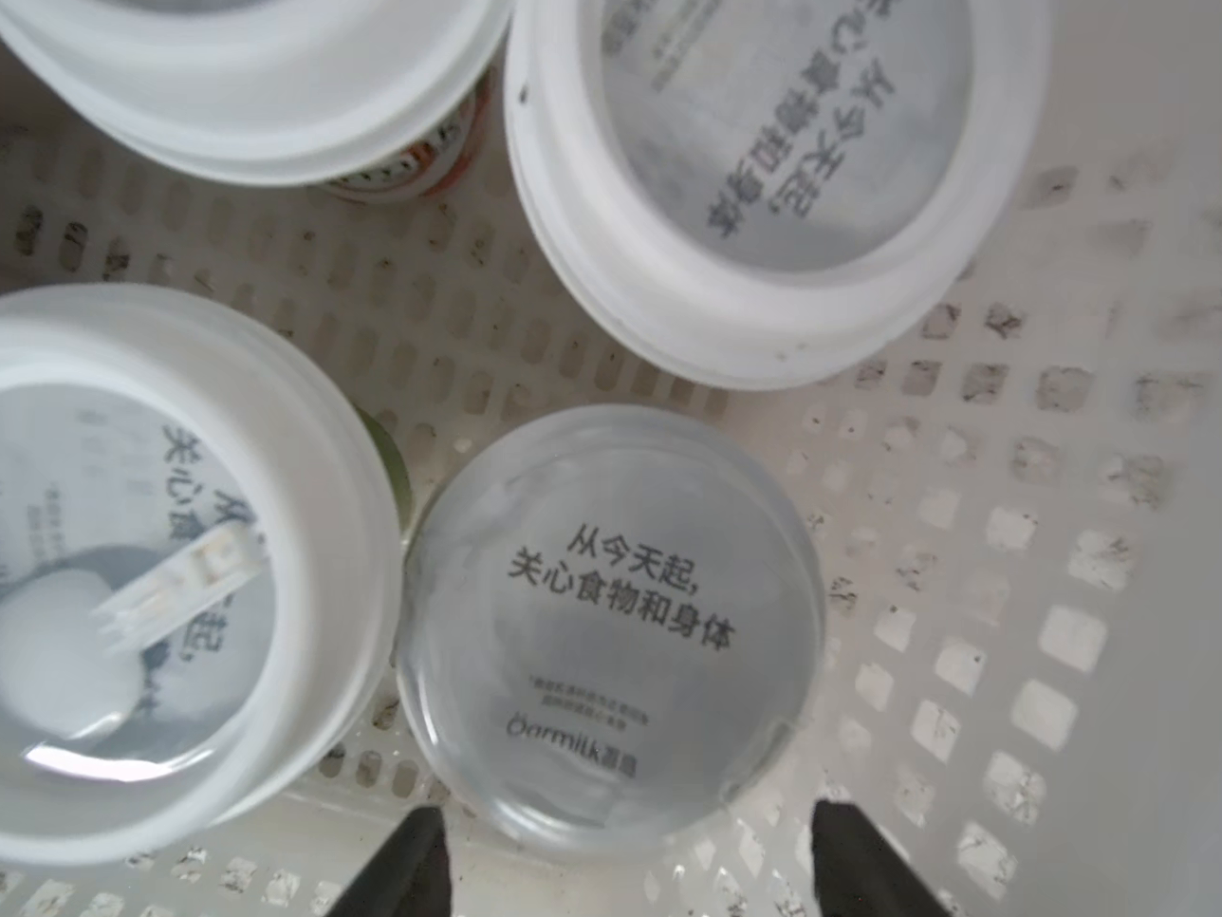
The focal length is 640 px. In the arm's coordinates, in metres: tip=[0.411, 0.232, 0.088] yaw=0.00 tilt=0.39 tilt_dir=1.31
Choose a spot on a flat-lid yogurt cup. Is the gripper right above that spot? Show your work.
Flat-lid yogurt cup: at (613, 631)
Spot straight below the gripper: (613, 805)
Offset right in the image ≈ 0.000 m
Offset up in the image ≈ 0.027 m
Image right, in the arm's axes = (cos(yaw), sin(yaw)) = (cos(0.00), sin(0.00)) = (1.000, 0.000)
Image up, in the arm's axes = (-sin(yaw), cos(yaw)) = (0.000, 1.000)
Move = offset right * image right + offset up * image up = 0.000 * (1.000, 0.000) + 0.027 * (0.000, 1.000) = (0.000, 0.027) m
Goal = tip + move = (0.411, 0.232) + (0.000, 0.027) = (0.411, 0.259) m
Length of the move = sqrt(0.000^2 + 0.027^2) = 0.027 m
Lined up (within 0.02 m)? 0.027 >= 0.02, so no
